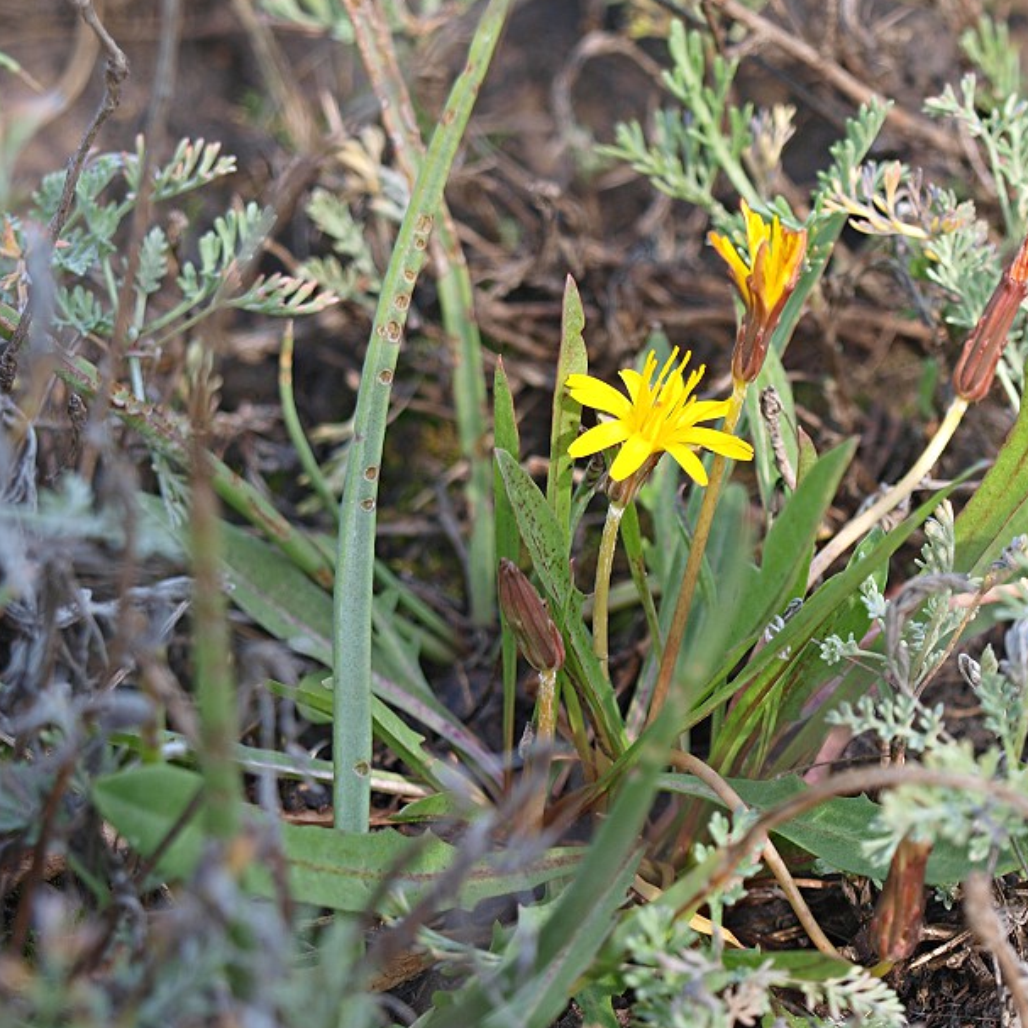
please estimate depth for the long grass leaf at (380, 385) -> 18.7 cm
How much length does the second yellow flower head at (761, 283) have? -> 1.3 cm
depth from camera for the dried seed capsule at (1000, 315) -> 18.3 cm
